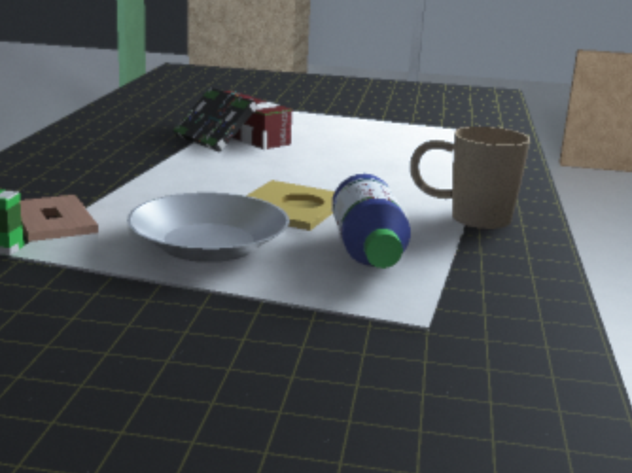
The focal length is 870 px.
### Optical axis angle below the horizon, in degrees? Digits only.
21

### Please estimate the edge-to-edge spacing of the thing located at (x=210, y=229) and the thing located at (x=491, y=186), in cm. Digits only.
15

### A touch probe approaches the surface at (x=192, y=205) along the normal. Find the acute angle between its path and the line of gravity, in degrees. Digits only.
38

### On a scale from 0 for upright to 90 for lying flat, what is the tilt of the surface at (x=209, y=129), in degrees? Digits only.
49

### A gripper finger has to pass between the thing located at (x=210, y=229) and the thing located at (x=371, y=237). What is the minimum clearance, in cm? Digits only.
4

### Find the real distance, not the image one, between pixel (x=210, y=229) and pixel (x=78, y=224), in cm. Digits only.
12

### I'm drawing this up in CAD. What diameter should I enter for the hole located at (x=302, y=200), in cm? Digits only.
5

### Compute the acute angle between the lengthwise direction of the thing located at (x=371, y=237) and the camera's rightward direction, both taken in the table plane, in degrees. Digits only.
84

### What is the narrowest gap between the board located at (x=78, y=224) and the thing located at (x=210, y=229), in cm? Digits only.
4

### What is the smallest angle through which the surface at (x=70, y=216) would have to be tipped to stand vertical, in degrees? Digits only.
90

